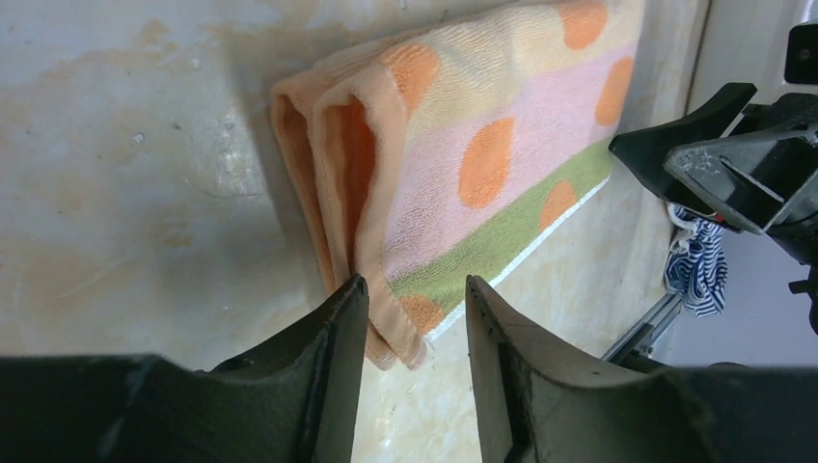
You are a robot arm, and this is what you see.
fingertips to the towel at pixel (444, 127) along approach axis: 5 cm
the towel at pixel (444, 127) sideways correction: right by 1 cm
